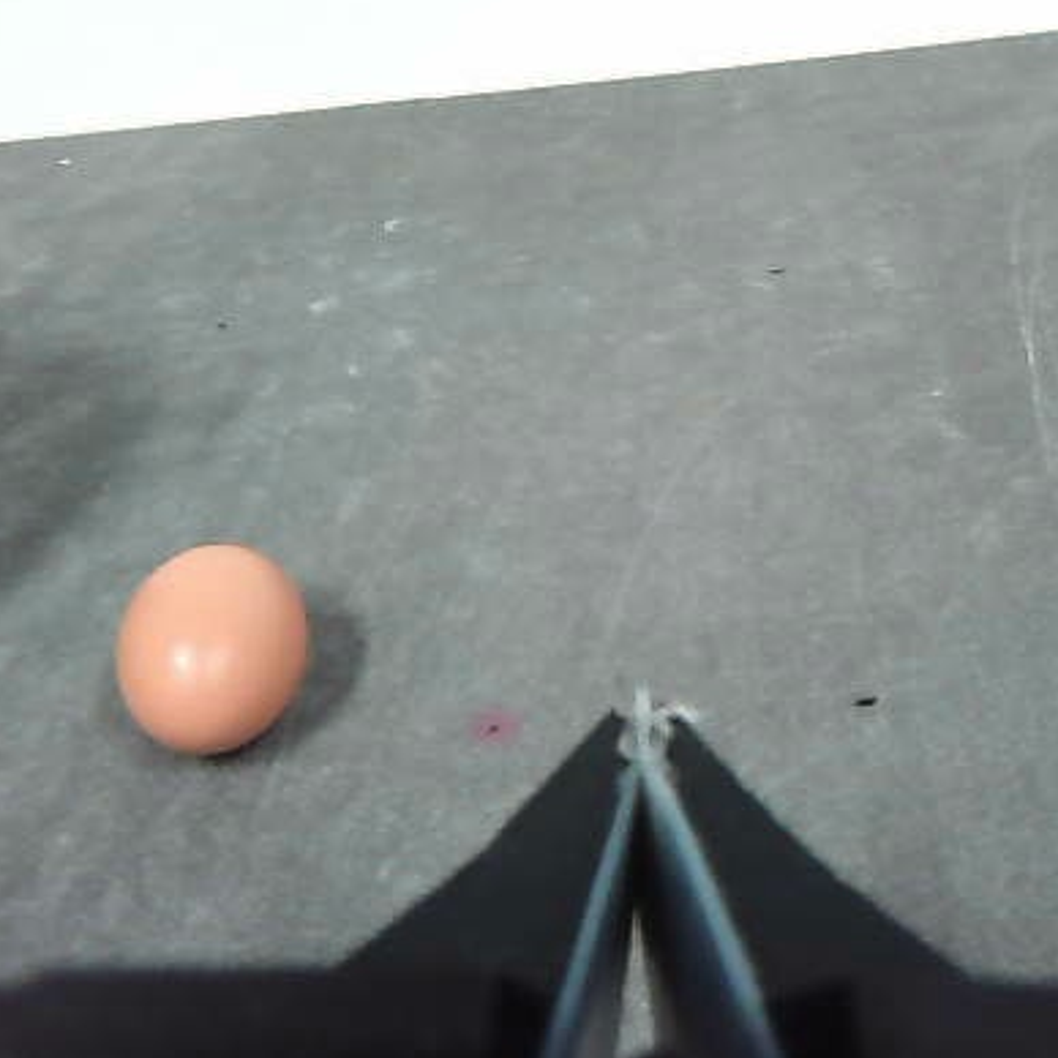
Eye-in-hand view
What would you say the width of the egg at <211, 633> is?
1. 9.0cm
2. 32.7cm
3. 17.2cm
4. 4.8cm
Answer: 4.
